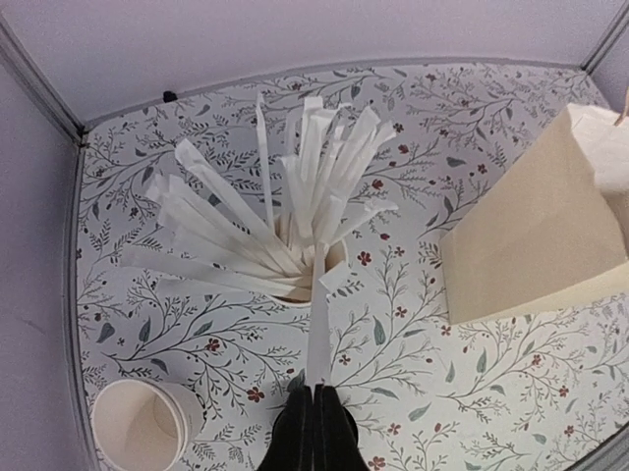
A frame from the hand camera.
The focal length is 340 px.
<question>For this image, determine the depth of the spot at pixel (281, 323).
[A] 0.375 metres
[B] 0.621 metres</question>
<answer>A</answer>
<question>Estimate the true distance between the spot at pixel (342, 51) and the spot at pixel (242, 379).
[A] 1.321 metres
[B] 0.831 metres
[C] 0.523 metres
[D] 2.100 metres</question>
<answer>C</answer>
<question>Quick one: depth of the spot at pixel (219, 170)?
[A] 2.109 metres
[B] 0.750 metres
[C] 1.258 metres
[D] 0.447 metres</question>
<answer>D</answer>
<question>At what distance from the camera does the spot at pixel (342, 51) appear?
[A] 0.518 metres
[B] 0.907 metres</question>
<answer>A</answer>
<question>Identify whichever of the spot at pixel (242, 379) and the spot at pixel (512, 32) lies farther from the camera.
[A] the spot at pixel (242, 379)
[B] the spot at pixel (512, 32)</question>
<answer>B</answer>
